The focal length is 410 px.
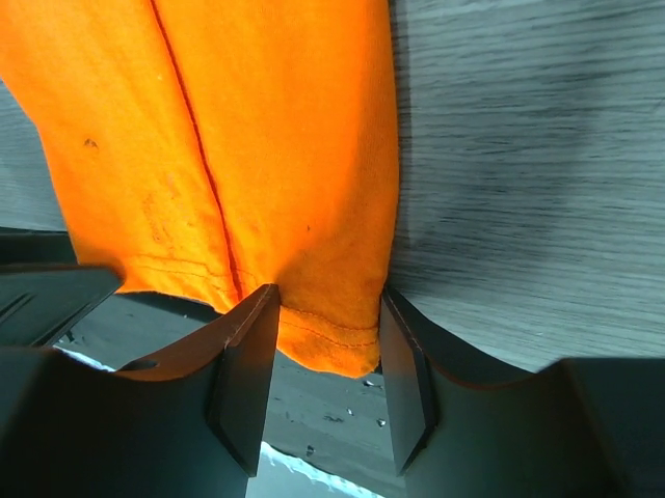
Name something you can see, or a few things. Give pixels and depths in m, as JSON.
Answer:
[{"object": "orange t-shirt", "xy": [239, 135], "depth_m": 0.135}]

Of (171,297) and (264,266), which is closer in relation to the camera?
(264,266)

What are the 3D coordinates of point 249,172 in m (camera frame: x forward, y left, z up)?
(0.140, 0.029, 0.026)

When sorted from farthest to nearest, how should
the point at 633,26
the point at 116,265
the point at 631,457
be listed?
the point at 116,265
the point at 633,26
the point at 631,457

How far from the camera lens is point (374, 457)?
0.711ft

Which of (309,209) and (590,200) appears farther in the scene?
(309,209)

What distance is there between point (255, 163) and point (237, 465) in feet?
0.297

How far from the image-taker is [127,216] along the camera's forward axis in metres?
0.190

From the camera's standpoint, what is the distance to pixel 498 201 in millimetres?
109

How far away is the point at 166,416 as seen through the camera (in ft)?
0.178

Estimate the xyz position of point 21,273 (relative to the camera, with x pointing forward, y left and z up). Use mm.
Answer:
(176, 137, -11)

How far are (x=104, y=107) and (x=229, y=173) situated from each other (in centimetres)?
6.7

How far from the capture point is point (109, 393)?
0.044 m

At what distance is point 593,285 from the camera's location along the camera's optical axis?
108mm

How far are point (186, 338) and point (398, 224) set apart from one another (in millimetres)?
71

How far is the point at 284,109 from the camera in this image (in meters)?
0.122

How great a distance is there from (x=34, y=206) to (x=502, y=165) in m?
0.296

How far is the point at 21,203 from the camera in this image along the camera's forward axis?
279 millimetres
